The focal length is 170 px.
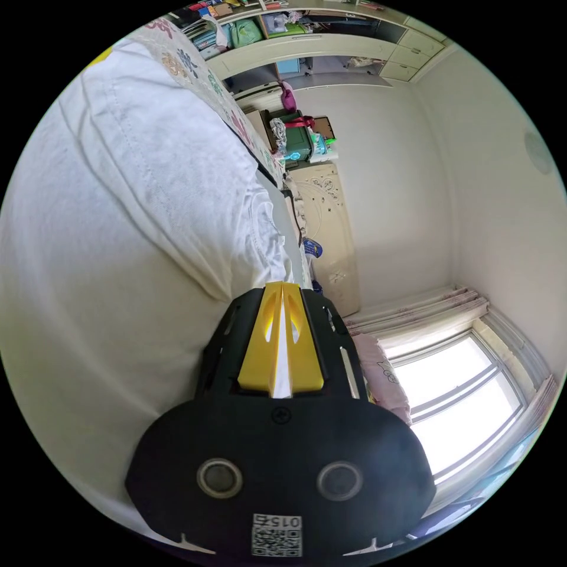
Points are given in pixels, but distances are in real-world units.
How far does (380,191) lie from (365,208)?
0.355 metres

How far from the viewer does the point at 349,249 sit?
228.3 cm

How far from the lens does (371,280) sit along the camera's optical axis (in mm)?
2481

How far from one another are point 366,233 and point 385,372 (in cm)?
191.5

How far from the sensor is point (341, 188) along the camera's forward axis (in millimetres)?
1902

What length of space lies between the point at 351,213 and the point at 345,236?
0.342 m

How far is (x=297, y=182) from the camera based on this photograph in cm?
181.9

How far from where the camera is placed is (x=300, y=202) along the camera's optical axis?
167.7cm

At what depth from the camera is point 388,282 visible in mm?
2440

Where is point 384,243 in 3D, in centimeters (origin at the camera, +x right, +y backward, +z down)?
(157.0, -219.6, -70.9)

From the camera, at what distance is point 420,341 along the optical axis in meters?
1.739

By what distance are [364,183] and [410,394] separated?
2826 mm

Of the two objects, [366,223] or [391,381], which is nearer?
[391,381]

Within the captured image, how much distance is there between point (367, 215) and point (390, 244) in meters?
0.590

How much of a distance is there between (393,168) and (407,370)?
111.69 inches

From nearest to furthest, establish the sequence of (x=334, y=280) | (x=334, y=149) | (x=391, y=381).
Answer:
(x=391, y=381) → (x=334, y=149) → (x=334, y=280)

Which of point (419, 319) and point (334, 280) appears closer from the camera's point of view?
point (419, 319)

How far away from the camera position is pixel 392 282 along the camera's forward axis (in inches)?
95.65

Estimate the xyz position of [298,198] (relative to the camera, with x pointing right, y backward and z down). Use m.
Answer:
(0.183, -1.649, -0.994)

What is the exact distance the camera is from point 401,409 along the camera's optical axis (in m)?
0.779

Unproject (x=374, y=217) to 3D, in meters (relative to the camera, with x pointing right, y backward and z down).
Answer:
(1.333, -2.054, -1.046)

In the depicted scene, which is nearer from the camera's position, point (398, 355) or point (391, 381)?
point (391, 381)

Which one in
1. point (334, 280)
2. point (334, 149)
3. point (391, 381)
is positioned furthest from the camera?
point (334, 280)
